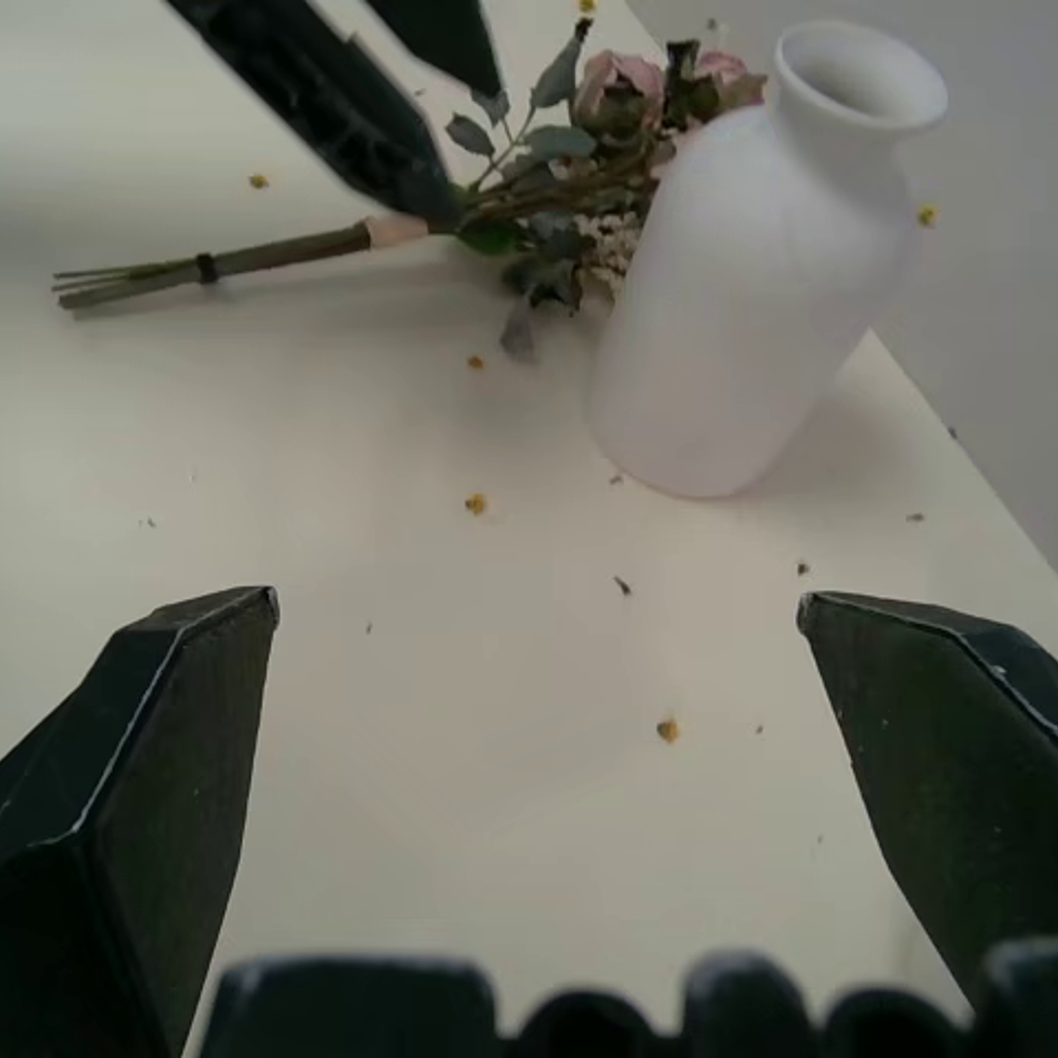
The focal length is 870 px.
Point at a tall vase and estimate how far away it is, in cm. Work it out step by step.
Pixel: (774, 252)
Opposite edges: (660, 189), (869, 324)
Apparent size = √((869 - 660)² + (324 - 189)²) = 249 px
True size ≈ 7.5 cm
Distance from the camera = focal length × true size / apparent size = 870 × 7.5 / 249 = 26.2 cm
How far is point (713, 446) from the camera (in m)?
0.30
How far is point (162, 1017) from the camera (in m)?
0.07
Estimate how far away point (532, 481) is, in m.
0.32
